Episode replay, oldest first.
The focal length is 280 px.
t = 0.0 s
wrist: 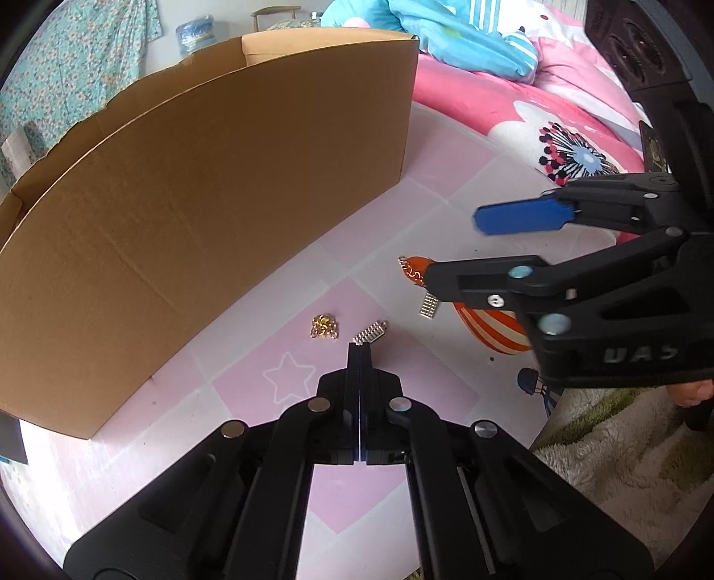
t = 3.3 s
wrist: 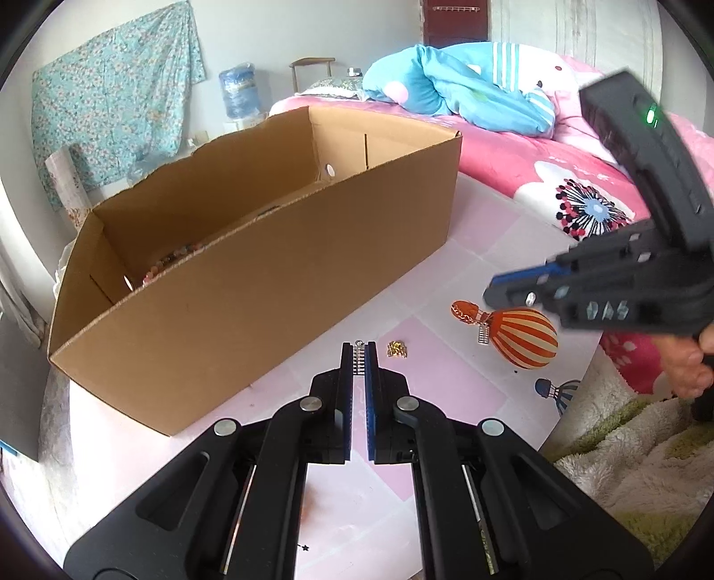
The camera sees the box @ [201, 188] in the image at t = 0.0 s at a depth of 8.2 cm.
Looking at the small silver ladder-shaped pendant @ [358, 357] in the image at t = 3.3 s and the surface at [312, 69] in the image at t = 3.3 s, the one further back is the surface at [312, 69] in the image at t = 3.3 s.
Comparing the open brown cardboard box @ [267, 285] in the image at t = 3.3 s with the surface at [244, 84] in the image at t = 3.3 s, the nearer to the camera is the open brown cardboard box @ [267, 285] in the image at t = 3.3 s.
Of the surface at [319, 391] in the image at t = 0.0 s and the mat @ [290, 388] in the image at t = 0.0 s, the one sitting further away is the mat @ [290, 388] in the image at t = 0.0 s.
